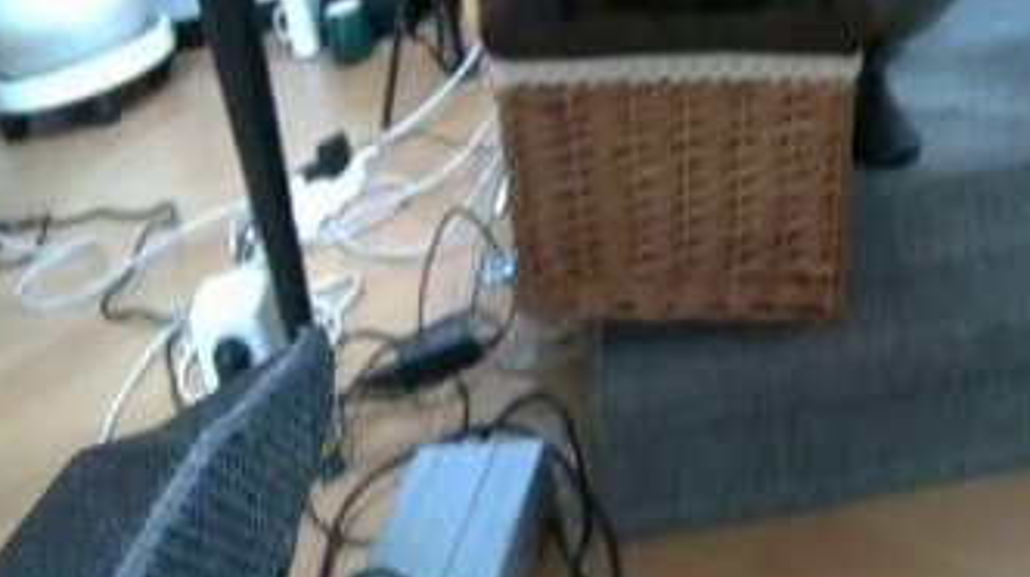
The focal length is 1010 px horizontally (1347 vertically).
Q: Compute the real length of the wicker basket @ <677, 181>. I need it in inches. Just the number.
A: 11.2
Q: How far from the camera would you say the wicker basket @ <677, 181> is? I need it in inches. Just the number.
A: 33.9
